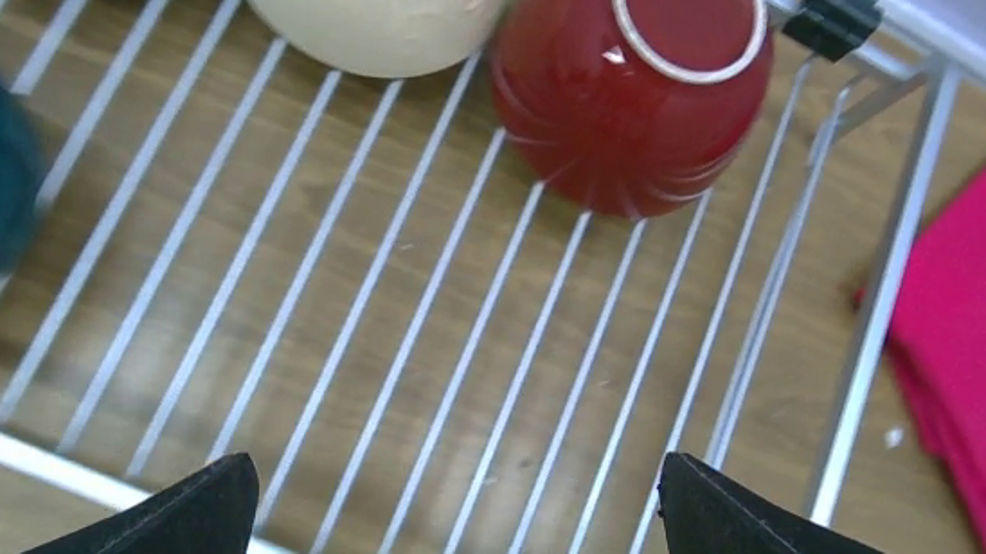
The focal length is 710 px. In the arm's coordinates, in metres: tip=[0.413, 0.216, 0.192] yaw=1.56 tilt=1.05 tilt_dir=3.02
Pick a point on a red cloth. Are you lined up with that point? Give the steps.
Red cloth: at (972, 330)
Where the gripper would land if lowered vertically: (394, 486)
Offset right in the image ≈ 0.297 m
Offset up in the image ≈ 0.078 m
Image right, in the arm's axes = (cos(yaw), sin(yaw)) = (cos(1.56), sin(1.56)) = (0.011, 1.000)
Image up, in the arm's axes = (-sin(yaw), cos(yaw)) = (-1.000, 0.011)
Move = offset right × image right + offset up × image up = 0.297 × (0.011, 1.000) + 0.078 × (-1.000, 0.011) = (-0.075, 0.298) m
Goal = tip + move = (0.413, 0.216) + (-0.075, 0.298) = (0.338, 0.514) m
Distance to move = √((-0.075)² + 0.298²) = 0.307 m
Lined up (within 0.02 m)? 0.307 ≥ 0.02, so no
